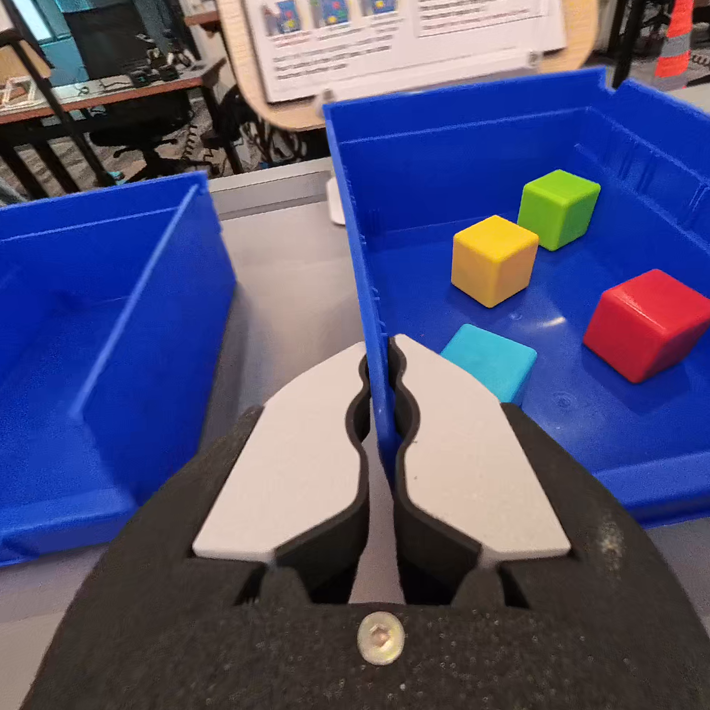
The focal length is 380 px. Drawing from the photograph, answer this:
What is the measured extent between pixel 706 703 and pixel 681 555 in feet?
0.561

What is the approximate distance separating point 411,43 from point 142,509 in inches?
16.91

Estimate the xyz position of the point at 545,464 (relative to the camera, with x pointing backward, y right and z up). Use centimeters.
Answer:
(-7.4, 3.9, -2.3)

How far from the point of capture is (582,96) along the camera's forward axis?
11.17 inches

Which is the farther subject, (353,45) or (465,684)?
(353,45)

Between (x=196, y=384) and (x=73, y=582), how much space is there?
0.124 metres

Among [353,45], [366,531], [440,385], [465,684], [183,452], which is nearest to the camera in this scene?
[465,684]

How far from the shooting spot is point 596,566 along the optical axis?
0.056 metres

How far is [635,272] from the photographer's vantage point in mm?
250

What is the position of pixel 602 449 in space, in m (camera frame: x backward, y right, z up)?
(-0.184, 0.128, -0.049)

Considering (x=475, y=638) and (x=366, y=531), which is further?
(x=366, y=531)

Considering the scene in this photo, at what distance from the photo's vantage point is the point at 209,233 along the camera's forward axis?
35.0cm

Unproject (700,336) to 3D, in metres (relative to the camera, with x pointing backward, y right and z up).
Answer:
(-0.192, 0.187, 0.009)

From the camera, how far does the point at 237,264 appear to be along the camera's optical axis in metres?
0.445

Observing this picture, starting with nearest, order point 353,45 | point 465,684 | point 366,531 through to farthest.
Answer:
point 465,684, point 366,531, point 353,45

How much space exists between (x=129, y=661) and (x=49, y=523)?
17.8 centimetres

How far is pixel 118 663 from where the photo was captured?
51 mm

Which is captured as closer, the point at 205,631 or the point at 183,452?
the point at 205,631

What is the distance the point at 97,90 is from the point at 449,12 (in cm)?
249.4

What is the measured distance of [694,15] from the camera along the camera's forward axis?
2.209 m

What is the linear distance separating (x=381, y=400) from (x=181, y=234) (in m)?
0.239

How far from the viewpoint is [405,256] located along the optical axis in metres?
0.321

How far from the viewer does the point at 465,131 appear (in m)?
0.297
